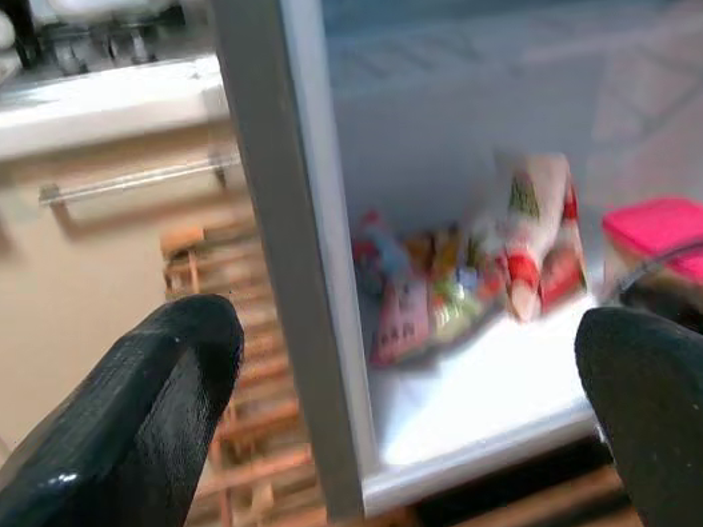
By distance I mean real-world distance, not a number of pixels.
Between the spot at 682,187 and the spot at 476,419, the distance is 30.3 cm.
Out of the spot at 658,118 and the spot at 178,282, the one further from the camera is the spot at 178,282.
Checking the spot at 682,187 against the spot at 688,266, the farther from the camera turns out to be the spot at 682,187.
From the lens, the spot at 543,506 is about 32.0 cm away.
